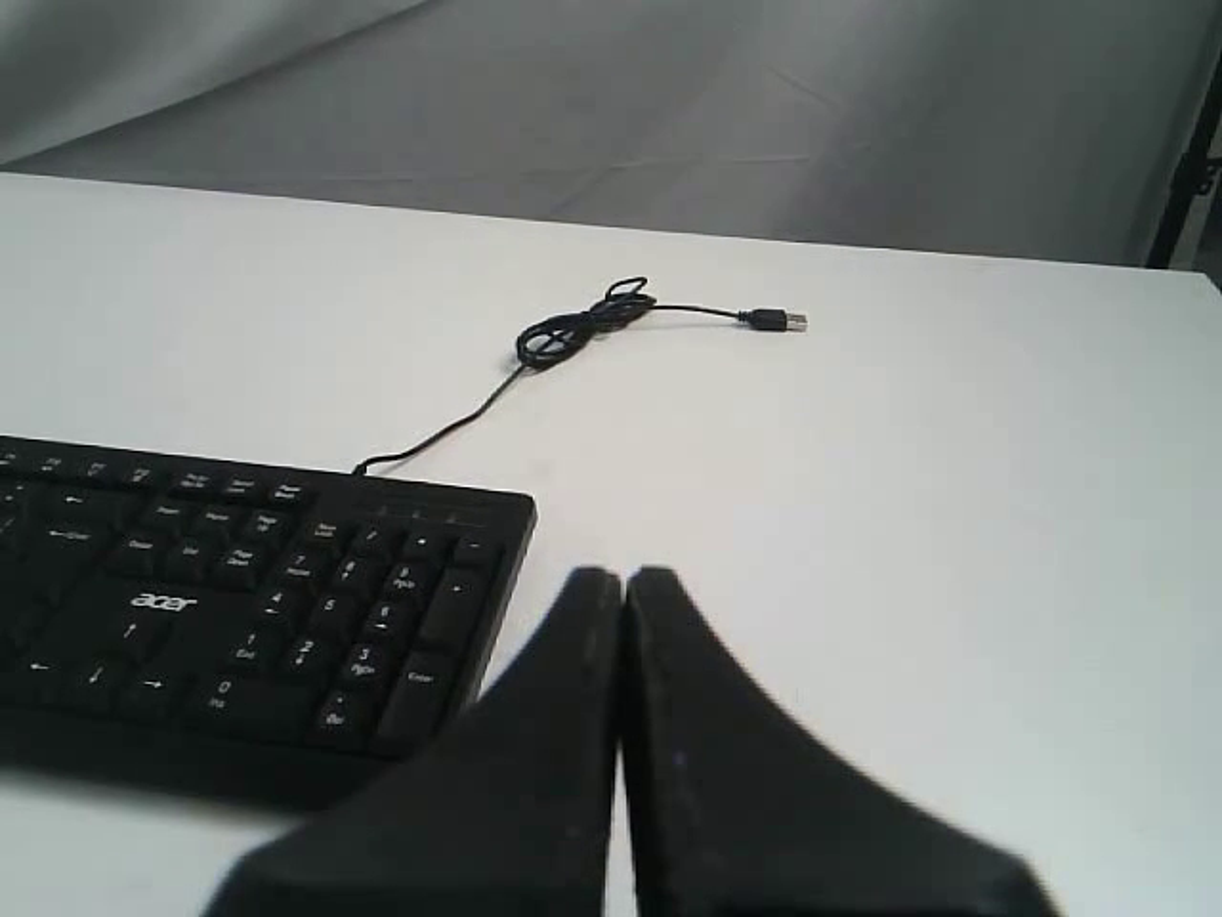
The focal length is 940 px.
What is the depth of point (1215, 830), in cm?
28.4
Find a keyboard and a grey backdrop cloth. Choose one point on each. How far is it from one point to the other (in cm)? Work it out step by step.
Keyboard: at (226, 629), depth ~ 30.7 cm
Grey backdrop cloth: at (951, 125), depth ~ 90.0 cm
Offset in the image plane ~ 56.8 cm
Depth offset = 90.0 - 30.7 = 59.3 cm
Straight-line distance = sqrt(offset in the image plane**2 + depth offset**2) = sqrt(56.8**2 + 59.3**2) = 82.1 cm
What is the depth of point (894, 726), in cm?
31.3
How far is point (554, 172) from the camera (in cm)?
98.9
